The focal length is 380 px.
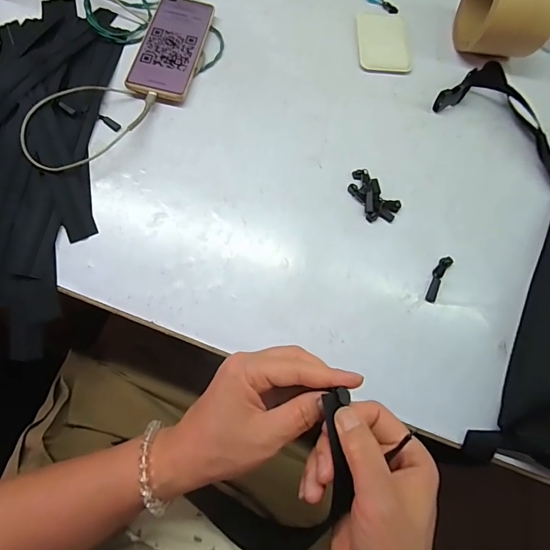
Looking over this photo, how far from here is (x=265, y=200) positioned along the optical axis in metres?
0.42

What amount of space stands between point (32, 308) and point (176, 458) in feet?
0.68

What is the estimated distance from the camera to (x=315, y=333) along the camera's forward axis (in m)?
0.40

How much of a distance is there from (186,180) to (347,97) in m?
0.23

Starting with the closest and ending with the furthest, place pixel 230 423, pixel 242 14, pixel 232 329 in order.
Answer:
pixel 230 423
pixel 232 329
pixel 242 14

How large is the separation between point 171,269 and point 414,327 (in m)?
0.25

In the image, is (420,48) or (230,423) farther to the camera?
(420,48)

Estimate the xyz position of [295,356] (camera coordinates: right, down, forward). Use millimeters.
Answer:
(13, 60, 311)

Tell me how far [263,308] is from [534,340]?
0.25 meters

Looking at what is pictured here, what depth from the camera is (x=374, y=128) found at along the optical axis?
18.28 inches

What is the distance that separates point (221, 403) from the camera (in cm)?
28.0

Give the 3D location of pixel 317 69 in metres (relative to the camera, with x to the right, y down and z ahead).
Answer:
(0.054, -0.271, 0.471)

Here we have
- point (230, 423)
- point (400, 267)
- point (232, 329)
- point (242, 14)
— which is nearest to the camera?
point (230, 423)

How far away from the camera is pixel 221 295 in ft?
1.28

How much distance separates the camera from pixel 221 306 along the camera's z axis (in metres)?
0.39

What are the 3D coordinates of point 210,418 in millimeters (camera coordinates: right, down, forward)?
(-48, 97, 281)

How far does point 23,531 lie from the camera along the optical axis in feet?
0.86

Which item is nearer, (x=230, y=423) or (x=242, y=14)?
(x=230, y=423)

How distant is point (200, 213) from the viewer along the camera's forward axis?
0.41 metres

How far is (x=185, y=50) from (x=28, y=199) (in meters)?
0.27

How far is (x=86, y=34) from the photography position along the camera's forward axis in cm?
43.3

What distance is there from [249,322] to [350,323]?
0.10m
